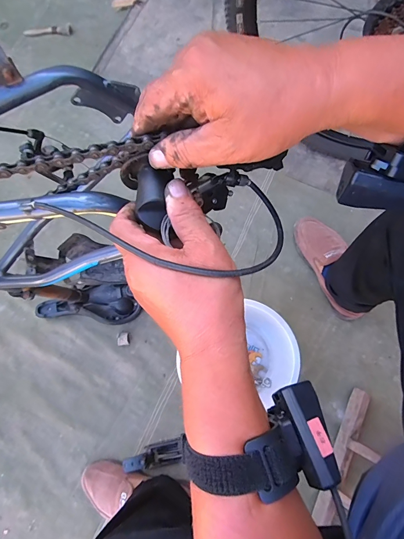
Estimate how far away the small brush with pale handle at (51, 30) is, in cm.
100.5
